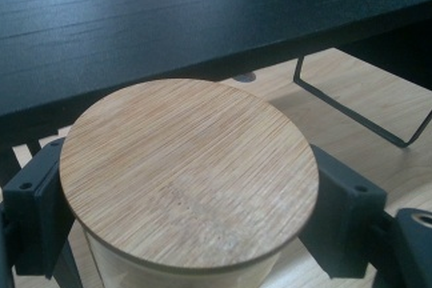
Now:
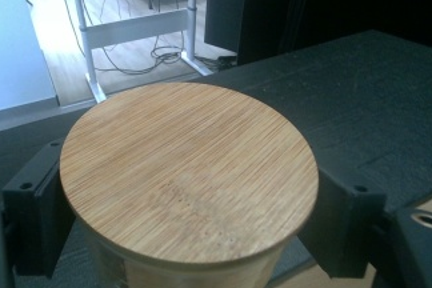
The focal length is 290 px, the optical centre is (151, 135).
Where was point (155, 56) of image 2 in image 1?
hidden
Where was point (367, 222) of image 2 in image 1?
on the gripper
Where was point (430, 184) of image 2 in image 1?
[386, 10]
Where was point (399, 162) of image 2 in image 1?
[361, 0]
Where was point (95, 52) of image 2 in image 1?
hidden
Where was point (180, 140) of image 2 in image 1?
moved
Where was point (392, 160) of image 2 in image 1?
out of view
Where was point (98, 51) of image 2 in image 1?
hidden
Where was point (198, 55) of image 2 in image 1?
hidden
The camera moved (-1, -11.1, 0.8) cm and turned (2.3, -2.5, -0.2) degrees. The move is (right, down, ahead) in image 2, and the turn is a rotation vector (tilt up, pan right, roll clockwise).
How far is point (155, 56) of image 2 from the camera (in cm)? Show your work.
Match in image 1: hidden, so can't triangulate
Estimated depth ≈ 225.4 cm
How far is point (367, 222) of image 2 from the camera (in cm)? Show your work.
Match in image 1: it moves with the camera, so can't triangulate
Estimated depth ≈ 6.6 cm
